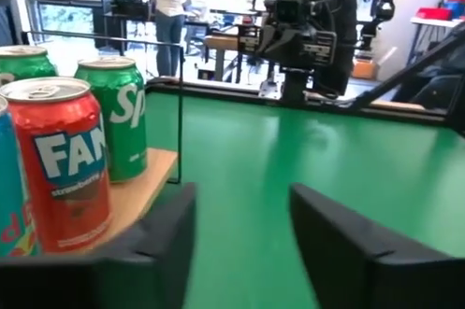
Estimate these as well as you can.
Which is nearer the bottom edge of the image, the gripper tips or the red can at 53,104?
the gripper tips
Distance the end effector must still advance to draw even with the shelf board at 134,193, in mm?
180 millimeters
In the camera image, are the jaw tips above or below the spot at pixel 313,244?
above
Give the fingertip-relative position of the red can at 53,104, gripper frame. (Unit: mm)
left: 112 millimeters, up: 14 millimeters, forward: 90 millimeters
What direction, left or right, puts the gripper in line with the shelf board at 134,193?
left
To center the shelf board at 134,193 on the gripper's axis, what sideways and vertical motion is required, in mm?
left: 95 millimeters, down: 100 millimeters
